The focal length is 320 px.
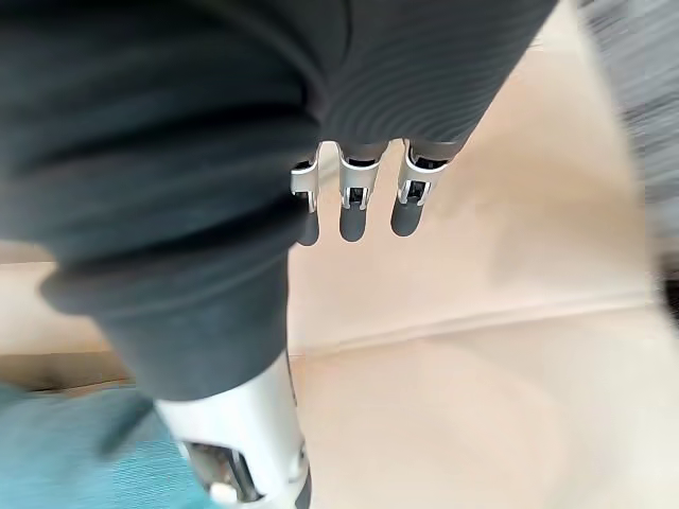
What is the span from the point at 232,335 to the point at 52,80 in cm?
4.6

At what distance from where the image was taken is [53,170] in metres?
0.042

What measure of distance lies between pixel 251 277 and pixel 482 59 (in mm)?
64

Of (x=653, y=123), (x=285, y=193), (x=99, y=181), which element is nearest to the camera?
(x=99, y=181)

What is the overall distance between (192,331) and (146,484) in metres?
0.324

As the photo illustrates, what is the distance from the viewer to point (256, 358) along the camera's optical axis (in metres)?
0.070

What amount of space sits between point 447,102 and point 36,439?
0.456 metres

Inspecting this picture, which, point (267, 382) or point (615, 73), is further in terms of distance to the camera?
point (615, 73)

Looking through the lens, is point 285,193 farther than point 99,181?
Yes

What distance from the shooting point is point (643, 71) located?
431mm

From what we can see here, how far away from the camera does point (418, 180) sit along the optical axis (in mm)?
141

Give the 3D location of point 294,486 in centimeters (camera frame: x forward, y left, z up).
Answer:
(9.9, 1.2, -6.8)

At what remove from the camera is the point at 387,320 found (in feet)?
0.991

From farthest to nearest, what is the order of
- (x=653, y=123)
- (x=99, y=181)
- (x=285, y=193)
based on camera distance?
(x=653, y=123)
(x=285, y=193)
(x=99, y=181)

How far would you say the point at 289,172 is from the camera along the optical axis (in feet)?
0.208

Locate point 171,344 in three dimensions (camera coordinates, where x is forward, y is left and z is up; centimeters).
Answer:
(6.0, 3.0, -1.5)

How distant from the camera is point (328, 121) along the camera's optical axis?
7.7 centimetres

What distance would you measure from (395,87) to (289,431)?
0.091 meters

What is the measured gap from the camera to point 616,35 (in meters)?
0.454

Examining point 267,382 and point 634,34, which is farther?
point 634,34

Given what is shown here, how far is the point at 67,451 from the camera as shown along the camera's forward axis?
0.301 meters

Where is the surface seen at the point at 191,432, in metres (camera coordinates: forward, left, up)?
(0.077, 0.034, -0.040)
